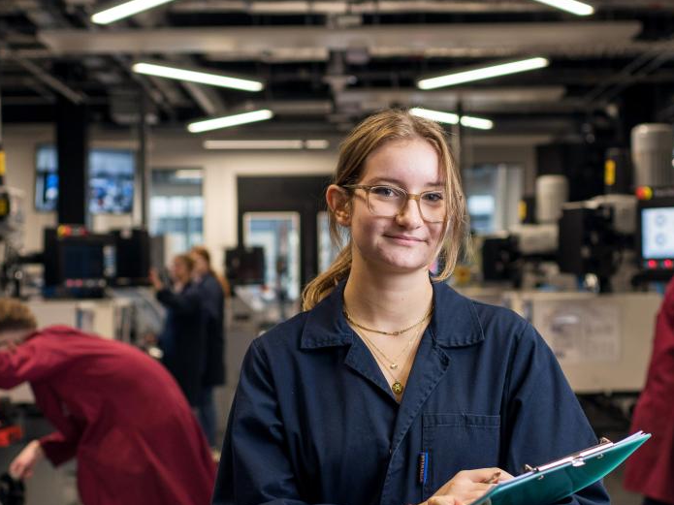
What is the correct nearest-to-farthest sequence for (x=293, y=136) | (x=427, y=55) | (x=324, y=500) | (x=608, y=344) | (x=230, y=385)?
1. (x=324, y=500)
2. (x=608, y=344)
3. (x=230, y=385)
4. (x=427, y=55)
5. (x=293, y=136)

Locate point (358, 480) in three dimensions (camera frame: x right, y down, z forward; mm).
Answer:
(30, 319, 1447)

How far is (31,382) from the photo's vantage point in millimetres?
3342

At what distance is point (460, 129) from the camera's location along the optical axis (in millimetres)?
9665

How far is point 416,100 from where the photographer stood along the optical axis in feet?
36.7

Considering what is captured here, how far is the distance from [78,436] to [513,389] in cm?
228

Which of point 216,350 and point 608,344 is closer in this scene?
point 608,344

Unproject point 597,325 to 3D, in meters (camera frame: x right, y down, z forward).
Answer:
(1.36, 0.38, 5.44)

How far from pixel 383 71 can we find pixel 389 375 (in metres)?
11.0

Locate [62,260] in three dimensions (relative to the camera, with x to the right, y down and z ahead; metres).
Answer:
(-1.77, 0.05, 6.70)

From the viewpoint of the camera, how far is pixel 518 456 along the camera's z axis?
1444 mm

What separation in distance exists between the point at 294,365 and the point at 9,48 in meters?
8.47

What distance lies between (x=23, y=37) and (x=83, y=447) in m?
7.36

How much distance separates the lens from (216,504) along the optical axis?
1.50 meters

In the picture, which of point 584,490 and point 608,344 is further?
point 608,344

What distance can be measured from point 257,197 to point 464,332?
45.3 feet

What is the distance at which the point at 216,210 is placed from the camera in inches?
594

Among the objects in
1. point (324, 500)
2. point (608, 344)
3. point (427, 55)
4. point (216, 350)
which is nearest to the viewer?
point (324, 500)

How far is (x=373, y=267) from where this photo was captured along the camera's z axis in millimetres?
1516

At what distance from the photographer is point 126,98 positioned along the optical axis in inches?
463

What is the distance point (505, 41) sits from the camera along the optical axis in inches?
314

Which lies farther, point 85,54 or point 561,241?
point 85,54

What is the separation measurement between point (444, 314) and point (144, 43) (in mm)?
7040
